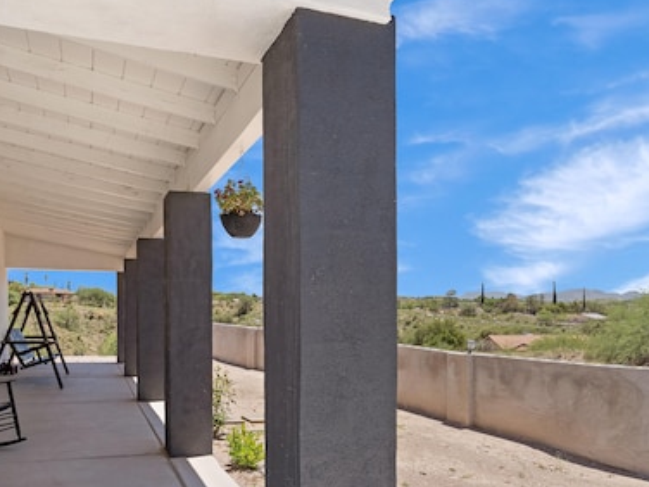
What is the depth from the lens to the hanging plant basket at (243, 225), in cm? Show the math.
Edges: (220, 221), (262, 220)
Real size parallel to the image plane ≈ 38.4 cm
Apparent size = sqrt((262 - 220)^2 + (221 - 220)^2) = 42 px
Focal length ≈ 500 px
Depth = focal length * real size / apparent size = 500 * 38.4 / 42 = 457.1 cm
